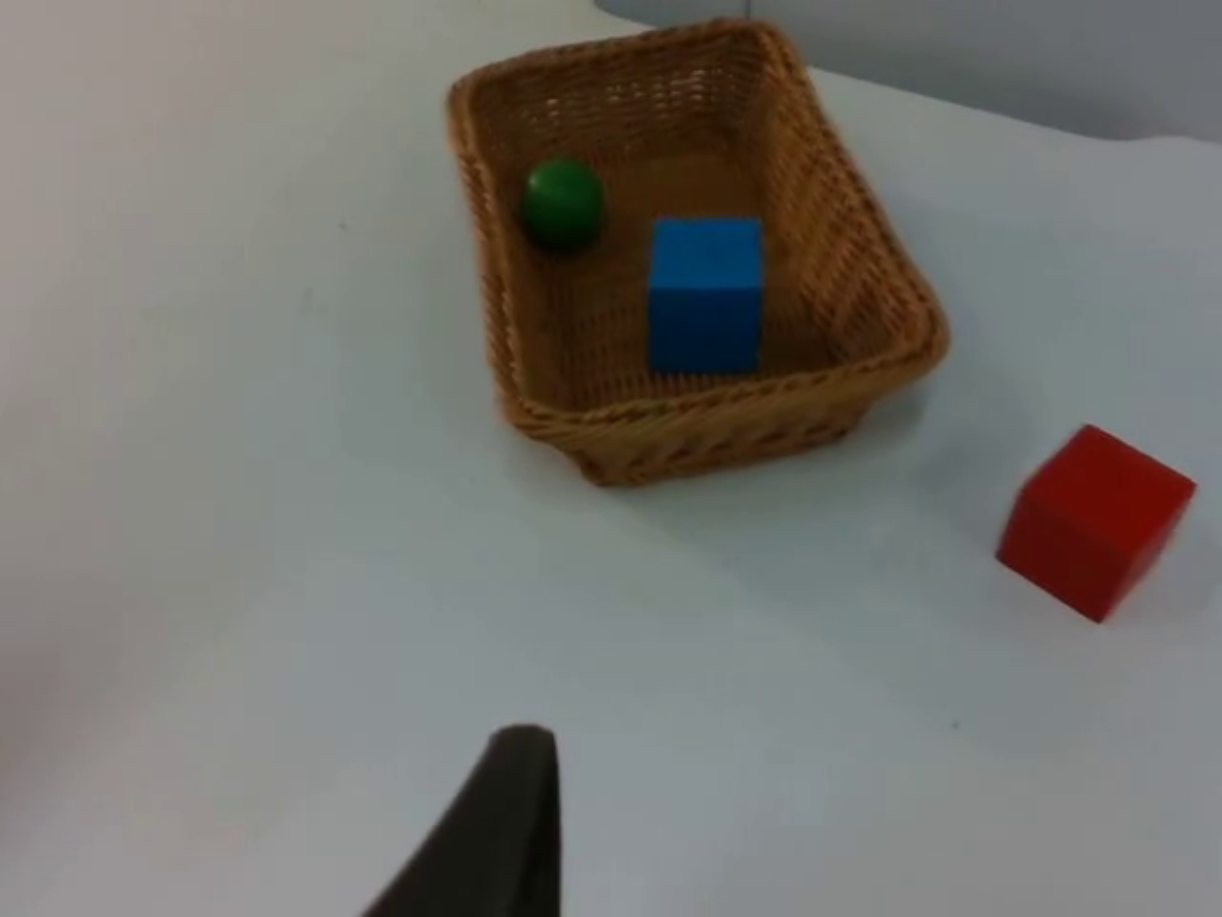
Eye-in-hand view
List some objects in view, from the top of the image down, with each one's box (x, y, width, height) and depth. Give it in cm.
- brown wicker basket: [449, 19, 500, 464], 67.4 cm
- green ball: [521, 159, 82, 91], 58.5 cm
- blue cube: [649, 218, 115, 156], 51.4 cm
- red cube: [997, 426, 198, 197], 44.5 cm

